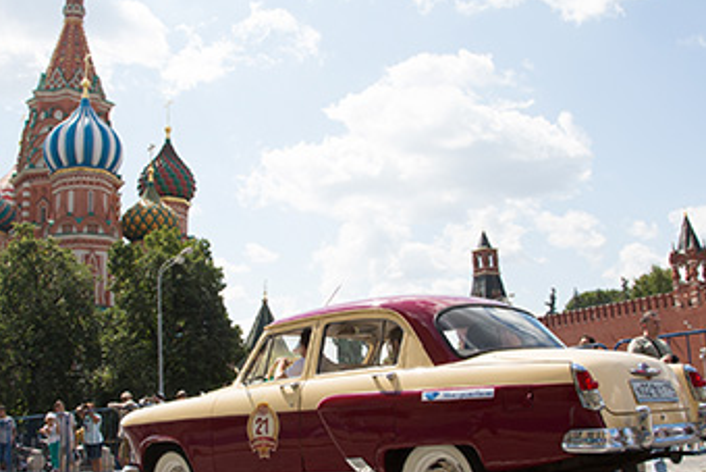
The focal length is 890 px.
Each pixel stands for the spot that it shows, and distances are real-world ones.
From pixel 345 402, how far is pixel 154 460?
2800 mm

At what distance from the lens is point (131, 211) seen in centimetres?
6983

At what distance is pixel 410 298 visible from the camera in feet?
23.1

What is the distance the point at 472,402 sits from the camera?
6.03m

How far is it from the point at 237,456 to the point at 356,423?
4.59 feet

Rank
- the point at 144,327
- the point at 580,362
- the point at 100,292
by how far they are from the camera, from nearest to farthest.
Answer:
the point at 580,362 < the point at 144,327 < the point at 100,292

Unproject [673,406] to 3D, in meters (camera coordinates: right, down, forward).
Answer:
(2.32, 1.24, 6.43)

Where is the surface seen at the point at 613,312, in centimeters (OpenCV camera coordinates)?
(1835, 546, 6265)

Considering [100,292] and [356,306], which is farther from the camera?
[100,292]

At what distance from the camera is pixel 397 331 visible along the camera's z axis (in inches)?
270

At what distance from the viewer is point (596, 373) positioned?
5876 mm

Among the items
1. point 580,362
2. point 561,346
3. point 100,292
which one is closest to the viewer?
point 580,362

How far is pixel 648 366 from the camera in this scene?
639 cm

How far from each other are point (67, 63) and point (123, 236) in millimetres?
15290

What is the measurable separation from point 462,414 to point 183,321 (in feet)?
137

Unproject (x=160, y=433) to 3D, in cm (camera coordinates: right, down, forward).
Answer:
(-182, 187, 830)

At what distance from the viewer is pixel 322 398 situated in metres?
6.94

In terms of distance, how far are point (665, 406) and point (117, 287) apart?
153ft

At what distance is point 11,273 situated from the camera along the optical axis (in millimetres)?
46766

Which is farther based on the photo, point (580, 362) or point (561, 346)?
point (561, 346)

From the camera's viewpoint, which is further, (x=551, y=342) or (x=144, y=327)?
(x=144, y=327)

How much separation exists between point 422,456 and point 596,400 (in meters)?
1.35

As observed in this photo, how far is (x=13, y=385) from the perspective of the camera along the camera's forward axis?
149 ft
